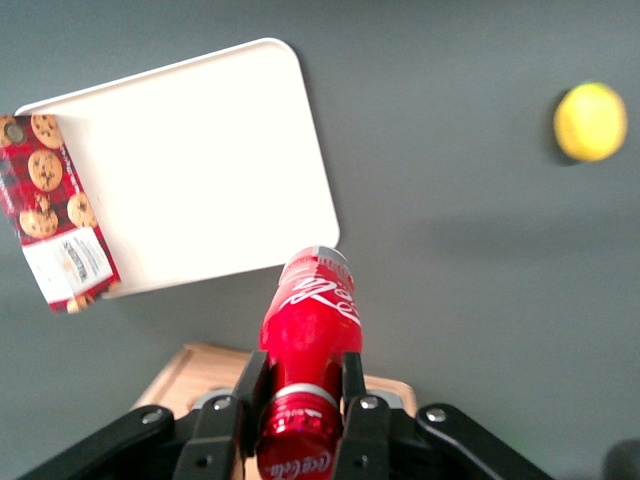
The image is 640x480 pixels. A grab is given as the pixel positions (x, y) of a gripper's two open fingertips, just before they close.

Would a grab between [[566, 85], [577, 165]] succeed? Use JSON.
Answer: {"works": true}

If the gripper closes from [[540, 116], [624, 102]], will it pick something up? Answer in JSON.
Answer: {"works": true}

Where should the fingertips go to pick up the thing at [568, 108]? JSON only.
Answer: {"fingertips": [[542, 130], [622, 105]]}

